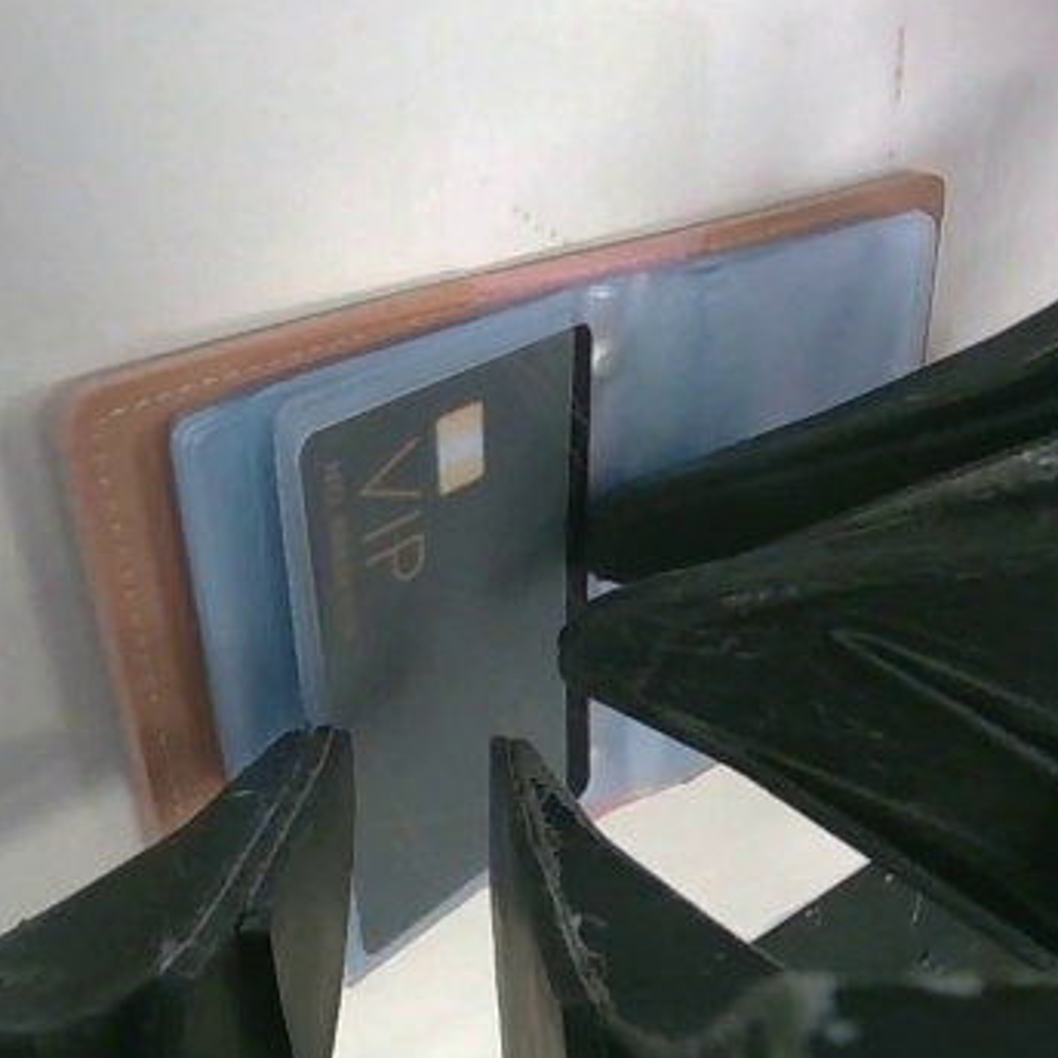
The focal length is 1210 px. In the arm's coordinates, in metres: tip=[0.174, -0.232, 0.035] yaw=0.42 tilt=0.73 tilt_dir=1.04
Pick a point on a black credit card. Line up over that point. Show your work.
Black credit card: at (444, 496)
Spot straight below the gripper: (336, 682)
Gap right in the image ≈ 0.020 m
Gap up in the image ≈ 0.022 m
Image right, in the arm's axes = (cos(yaw), sin(yaw)) = (cos(0.42), sin(0.42)) = (0.913, 0.408)
Image up, in the arm's axes = (-sin(yaw), cos(yaw)) = (-0.408, 0.913)
Move = gap right * image right + gap up * image up = 0.020 * (0.913, 0.408) + 0.022 * (-0.408, 0.913) = (0.009, 0.028) m
Target = tip + move = (0.174, -0.232) + (0.009, 0.028) = (0.183, -0.204) m
Distance to move = sqrt(0.009^2 + 0.028^2) = 0.029 m
Lined up before moving (within 0.02 m)? 0.029 >= 0.02, so no
